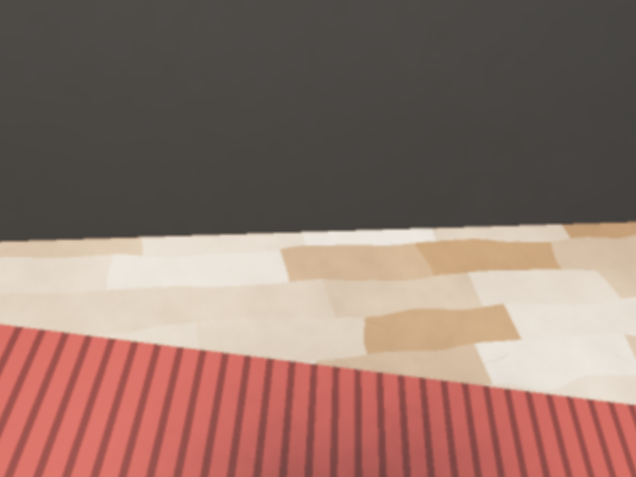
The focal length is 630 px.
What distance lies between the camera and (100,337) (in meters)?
0.27

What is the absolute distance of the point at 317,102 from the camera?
656mm

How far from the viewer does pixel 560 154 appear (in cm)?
78.0

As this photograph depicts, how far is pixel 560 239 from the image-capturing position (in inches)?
14.60

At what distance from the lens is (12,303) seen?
10.82 inches

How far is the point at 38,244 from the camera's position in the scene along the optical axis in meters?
0.30

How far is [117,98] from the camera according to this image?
0.61 meters

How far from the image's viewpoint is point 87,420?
237 mm
